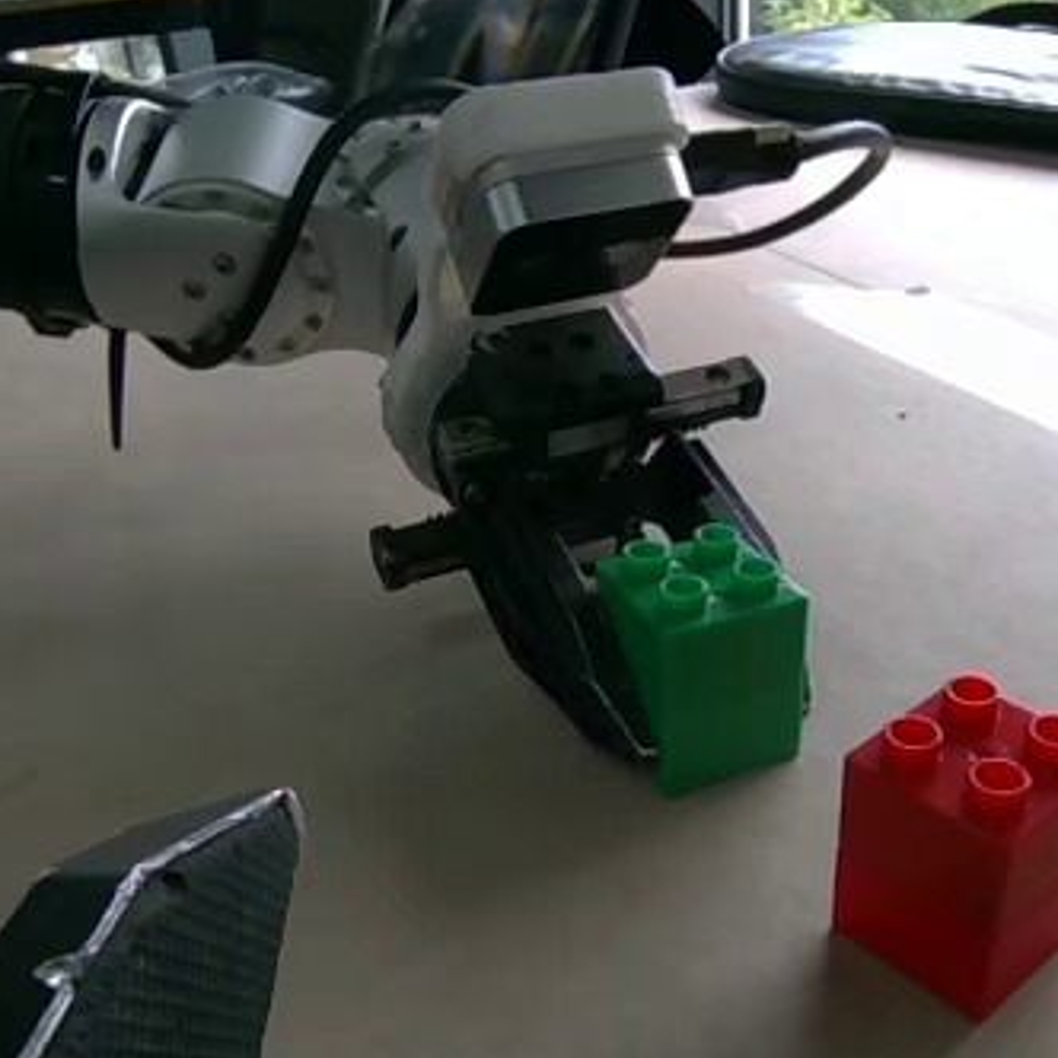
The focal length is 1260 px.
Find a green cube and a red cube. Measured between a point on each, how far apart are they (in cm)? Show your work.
Green cube: pixel (709, 619), depth ≈ 23.0 cm
Red cube: pixel (979, 798), depth ≈ 18.3 cm
Offset across the image ≈ 4.6 cm
Depth offset = 23.0 - 18.3 = 4.7 cm
Total distance = √(offset across the image² + depth offset²) = √(4.6² + 4.7²) = 6.6 cm
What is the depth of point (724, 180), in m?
0.27
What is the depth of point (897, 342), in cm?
44.7
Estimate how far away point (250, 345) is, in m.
0.34
